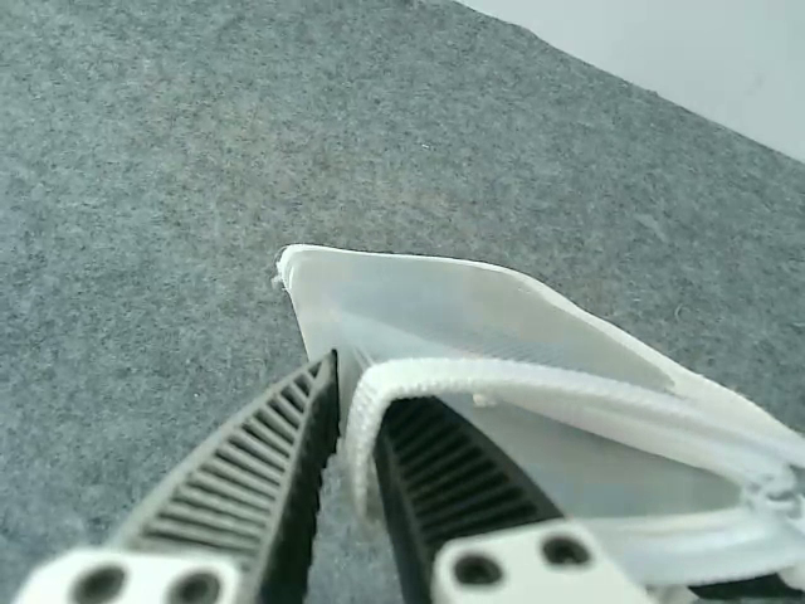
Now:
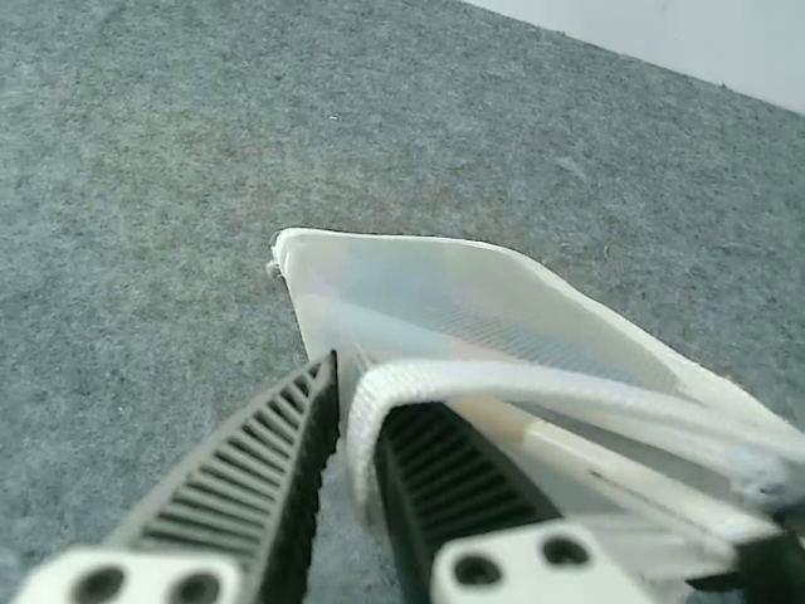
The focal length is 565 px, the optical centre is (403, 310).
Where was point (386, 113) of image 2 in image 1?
[476, 148]
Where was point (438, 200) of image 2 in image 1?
[517, 239]
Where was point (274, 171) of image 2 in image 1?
[364, 190]
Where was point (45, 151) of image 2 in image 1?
[155, 142]
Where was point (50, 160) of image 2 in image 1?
[158, 151]
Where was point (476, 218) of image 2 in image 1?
[551, 262]
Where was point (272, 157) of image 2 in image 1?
[363, 176]
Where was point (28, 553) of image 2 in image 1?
[94, 519]
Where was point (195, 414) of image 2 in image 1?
hidden
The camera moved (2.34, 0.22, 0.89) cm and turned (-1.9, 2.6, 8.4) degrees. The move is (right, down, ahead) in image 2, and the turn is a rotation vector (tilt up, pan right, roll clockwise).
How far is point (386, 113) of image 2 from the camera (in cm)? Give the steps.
In image 1: (476, 148)
Lens distortion: small
Without the rotation = (476, 148) rotated by (1.9, -2.6, -8.4) degrees = (425, 121)
Parallax in x = 425 - 386 = 39 px
Pixels from centre = 425 - 403 = 22 px
Depth = (focal length × move right - pixels from centre × move ahead) / parallax = (565 × 2.34 - 22 × 0.89) / 39 = (1322.1 - 19.58) / 39 = 1302.52 / 39 = 33.4 cm
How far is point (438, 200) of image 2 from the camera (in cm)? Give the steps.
In image 1: (517, 239)
Lens distortion: small
Without the rotation = (517, 239) rotated by (1.9, -2.6, -8.4) degrees = (478, 207)
Parallax in x = 478 - 438 = 40 px
Pixels from centre = 478 - 403 = 75 px
Depth = (focal length × move right - pixels from centre × move ahead) / parallax = (565 × 2.34 - 75 × 0.89) / 40 = (1322.1 - 66.75) / 40 = 1255.35 / 40 = 31.4 cm
